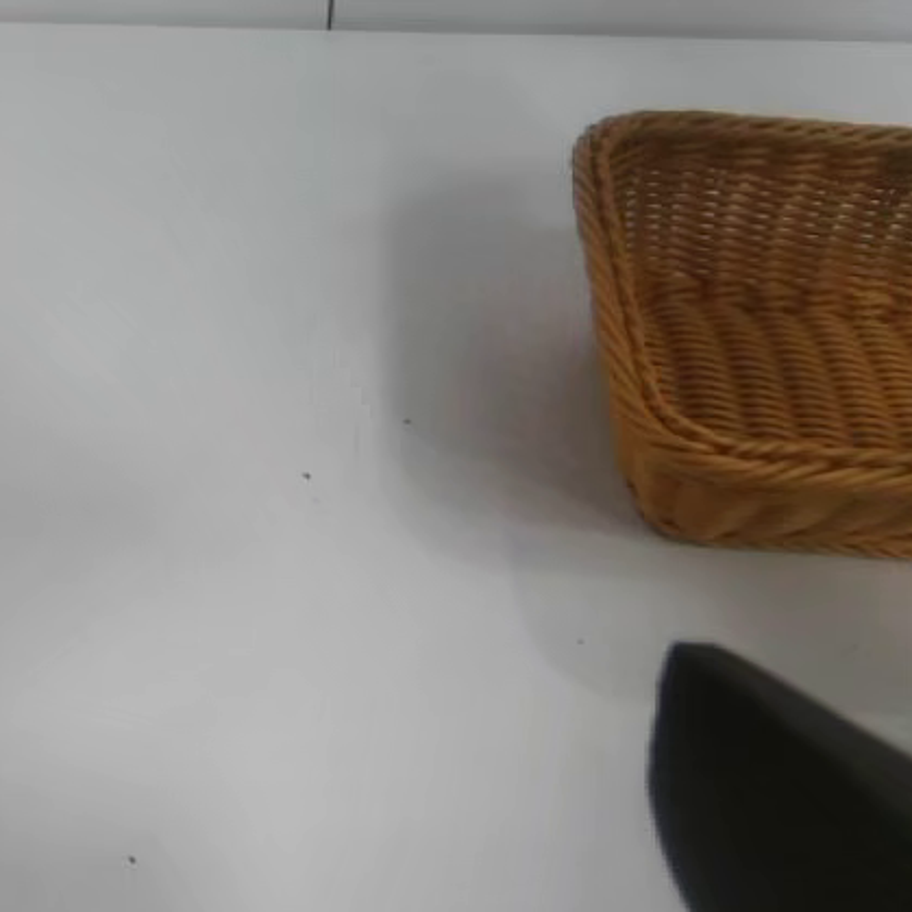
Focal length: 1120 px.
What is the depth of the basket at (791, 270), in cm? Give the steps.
Actual span ≈ 17.8 cm
Opposite edges: (783, 120), (783, 547)
Span in the image = 547 - 120 = 427 px
Depth = focal length * actual span / span in the image = 1120 * 17.8 / 427 = 46.7 cm
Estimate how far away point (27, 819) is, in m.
0.366
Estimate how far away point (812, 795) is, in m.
0.092
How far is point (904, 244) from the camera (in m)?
0.496
